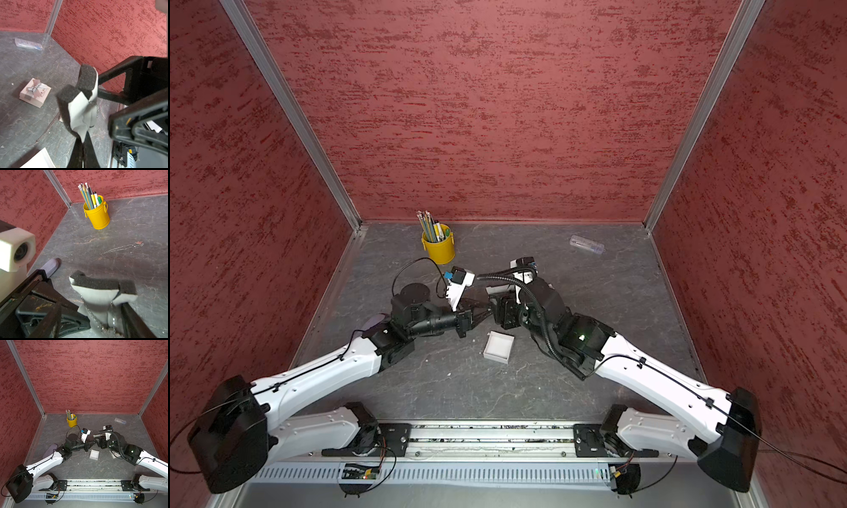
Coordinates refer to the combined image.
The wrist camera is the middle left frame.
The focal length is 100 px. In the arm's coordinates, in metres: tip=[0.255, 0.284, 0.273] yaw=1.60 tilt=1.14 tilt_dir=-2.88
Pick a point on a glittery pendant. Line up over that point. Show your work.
Glittery pendant: at (109, 332)
Where the gripper would land: (132, 323)
Error right in the image: about 0.010 m (as if seen from straight overhead; perspective puts the point's pixel left of the landing spot)
Error up in the image: about -0.016 m
Image right, in the arm's axes = (cos(yaw), sin(yaw)) = (cos(1.60), sin(1.60)) = (-0.029, 1.000)
Image up, in the arm's axes = (-sin(yaw), cos(yaw)) = (-1.000, -0.029)
Move = error right * image right + error up * image up = 0.010 * (-0.029, 1.000) + (-0.016) * (-1.000, -0.029) = (0.016, 0.010) m
Goal = tip + move = (0.255, 0.284) + (0.016, 0.010) = (0.271, 0.294) m
Distance to move = sqrt(0.016^2 + 0.010^2) = 0.019 m
Already lined up (within 0.02 m)? 0.019 < 0.02, so yes
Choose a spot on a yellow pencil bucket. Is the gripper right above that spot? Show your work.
Yellow pencil bucket: at (98, 214)
Where the gripper would land: (132, 323)
Error right in the image: about -0.046 m
Error up in the image: about 0.369 m
Image right, in the arm's axes = (cos(yaw), sin(yaw)) = (cos(1.60), sin(1.60)) = (-0.029, 1.000)
Image up, in the arm's axes = (-sin(yaw), cos(yaw)) = (-1.000, -0.029)
Move = error right * image right + error up * image up = -0.046 * (-0.029, 1.000) + 0.369 * (-1.000, -0.029) = (-0.368, -0.057) m
Goal = tip + move = (0.255, 0.284) + (-0.368, -0.057) = (-0.113, 0.227) m
Distance to move = sqrt((-0.368)^2 + (-0.057)^2) = 0.372 m
Lined up (within 0.02 m)? 0.372 >= 0.02, so no
